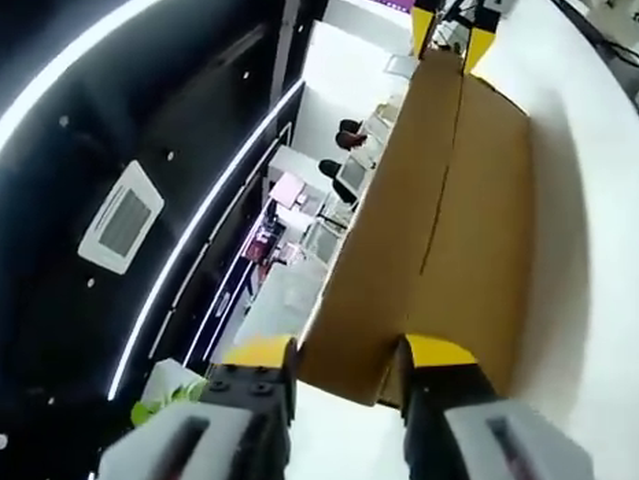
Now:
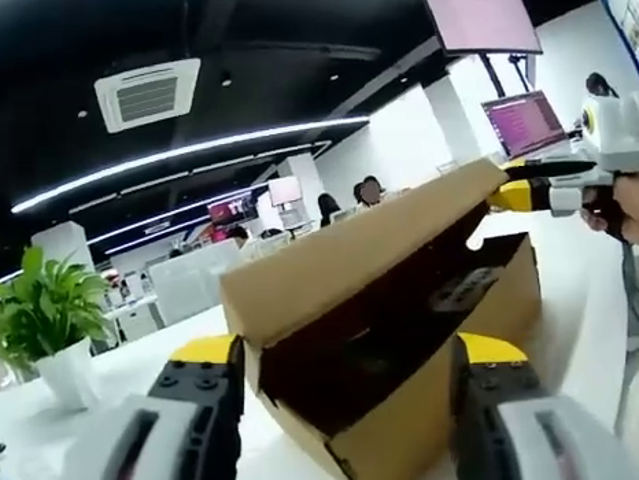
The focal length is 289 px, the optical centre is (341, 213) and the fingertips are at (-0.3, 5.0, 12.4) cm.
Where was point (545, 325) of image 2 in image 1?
[542, 141]
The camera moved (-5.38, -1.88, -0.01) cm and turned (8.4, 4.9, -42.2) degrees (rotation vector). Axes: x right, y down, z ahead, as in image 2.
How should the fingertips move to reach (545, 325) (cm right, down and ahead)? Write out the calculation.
Match in image 1: (542, 141)
Lens distortion: too large to triangulate
Depth by eye ≈ 23.5 cm
Right of the camera ≈ 21.7 cm
Down from the camera ≈ 12.0 cm
Offset = (right, down, depth) - fingertips = (21.7, 12.0, 23.5) - (-0.3, 5.0, 12.4) = (22.0, 7.0, 11.1) cm
If I closed now, would that point be between the fingertips? no
